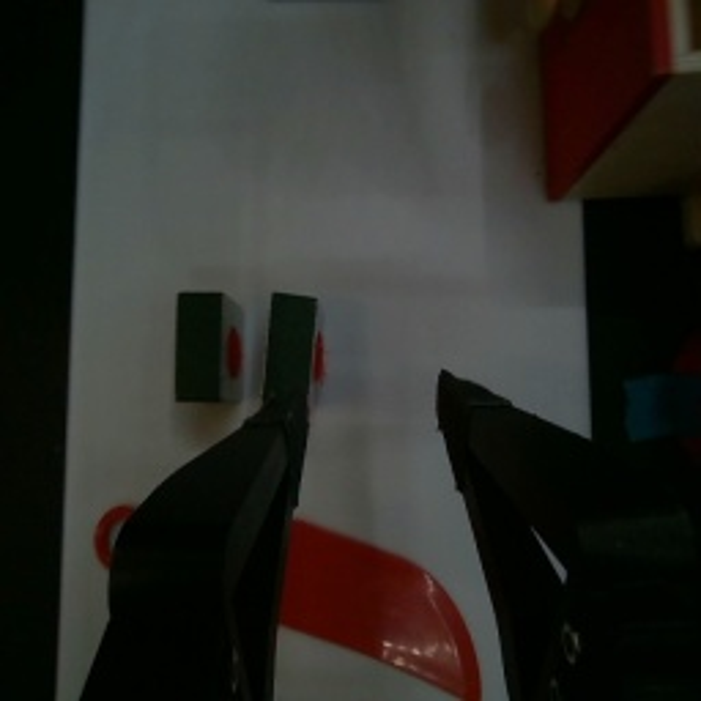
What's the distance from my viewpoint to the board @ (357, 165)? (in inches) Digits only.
9.1
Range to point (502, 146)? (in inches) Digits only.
9.1
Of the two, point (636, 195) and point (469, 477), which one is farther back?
point (636, 195)
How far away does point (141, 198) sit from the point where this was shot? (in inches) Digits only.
9.1
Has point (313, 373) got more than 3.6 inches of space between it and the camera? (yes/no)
Yes.
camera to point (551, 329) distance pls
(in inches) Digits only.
8.8
